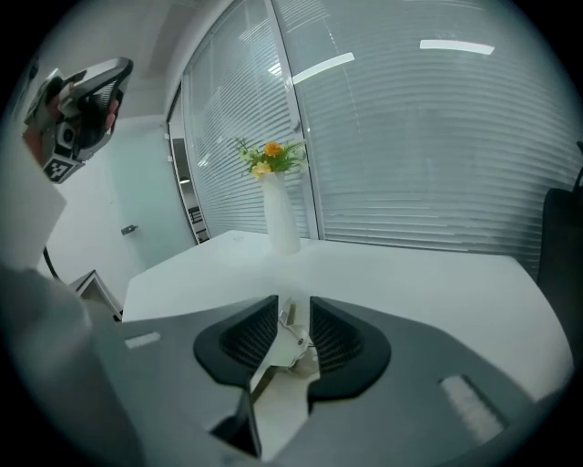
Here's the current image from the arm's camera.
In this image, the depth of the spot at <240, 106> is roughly 0.475 m.
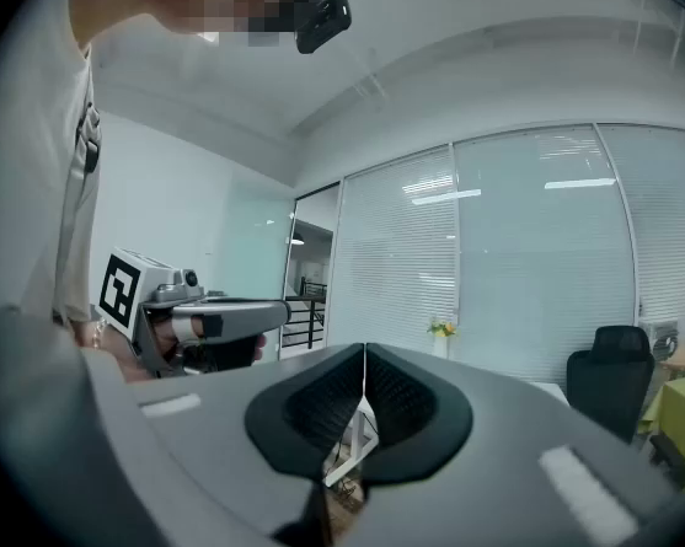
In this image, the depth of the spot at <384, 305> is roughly 1.340 m.
